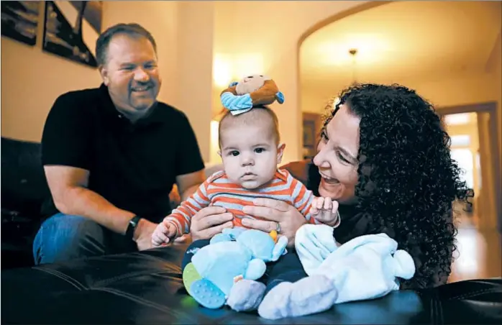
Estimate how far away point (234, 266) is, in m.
0.645
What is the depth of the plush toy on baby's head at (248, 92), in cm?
75.0
